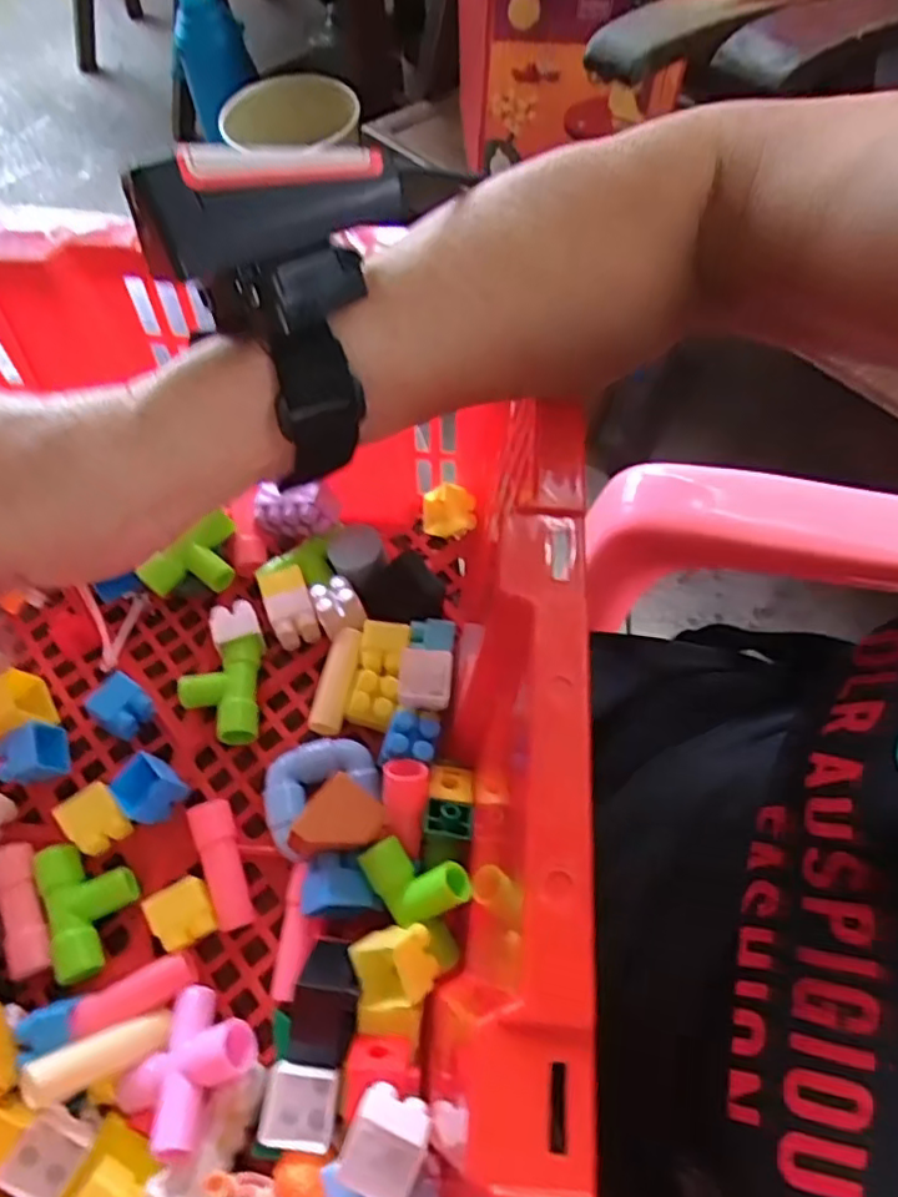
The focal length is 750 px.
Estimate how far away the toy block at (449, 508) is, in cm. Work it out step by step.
Edge pixels: (447, 482), (447, 541)
Real size ≈ 3.4 cm
Size in pixels = 541 - 482 = 59 px
Depth = focal length * real size / size in pixels = 750 * 3.4 / 59 = 43.2 cm
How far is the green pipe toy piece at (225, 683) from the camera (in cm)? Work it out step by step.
Edge pixels: (229, 641), (229, 747)
Real size ≈ 5.4 cm
Size in pixels = 747 - 641 = 106 px
Depth = focal length * real size / size in pixels = 750 * 5.4 / 106 = 38.2 cm
